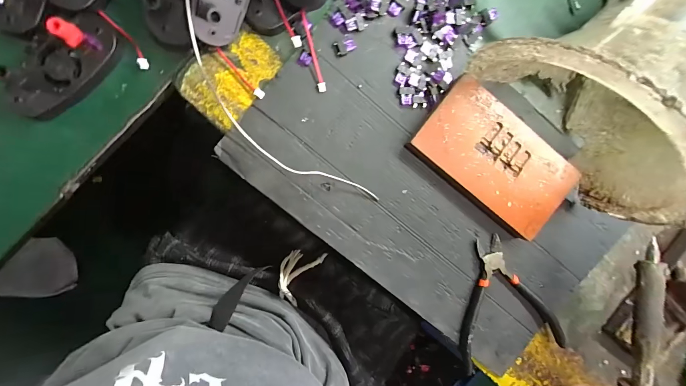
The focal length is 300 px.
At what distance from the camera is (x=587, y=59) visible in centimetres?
19.3

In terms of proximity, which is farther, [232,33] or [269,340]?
[269,340]

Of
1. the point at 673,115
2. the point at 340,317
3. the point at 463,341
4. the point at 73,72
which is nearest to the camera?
the point at 673,115

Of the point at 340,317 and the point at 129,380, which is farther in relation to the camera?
the point at 340,317

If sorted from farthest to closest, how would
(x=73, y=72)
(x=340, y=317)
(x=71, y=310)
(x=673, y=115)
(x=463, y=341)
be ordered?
(x=71, y=310) > (x=340, y=317) > (x=463, y=341) > (x=73, y=72) > (x=673, y=115)

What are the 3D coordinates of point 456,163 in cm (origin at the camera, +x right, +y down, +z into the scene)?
(11.8, -3.1, 31.7)

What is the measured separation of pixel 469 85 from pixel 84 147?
38.7 cm

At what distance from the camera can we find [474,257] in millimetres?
342

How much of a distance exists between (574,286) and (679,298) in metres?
0.109

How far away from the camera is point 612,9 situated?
24.9 cm

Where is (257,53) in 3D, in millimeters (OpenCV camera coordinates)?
(-87, -143, 309)

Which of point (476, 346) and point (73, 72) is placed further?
point (476, 346)

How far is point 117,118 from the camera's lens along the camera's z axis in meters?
0.302

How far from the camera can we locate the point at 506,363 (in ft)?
1.160

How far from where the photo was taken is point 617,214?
0.980ft

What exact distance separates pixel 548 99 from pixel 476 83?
10.6 centimetres

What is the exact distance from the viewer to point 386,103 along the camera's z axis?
1.056 feet

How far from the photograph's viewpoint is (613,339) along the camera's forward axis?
14.30 inches

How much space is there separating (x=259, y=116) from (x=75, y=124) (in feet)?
0.582

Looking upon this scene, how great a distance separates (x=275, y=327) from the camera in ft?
1.196

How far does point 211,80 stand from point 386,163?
19.8cm

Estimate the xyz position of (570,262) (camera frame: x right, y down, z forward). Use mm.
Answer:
(283, 86, 375)

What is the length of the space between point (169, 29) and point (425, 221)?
1.032 feet
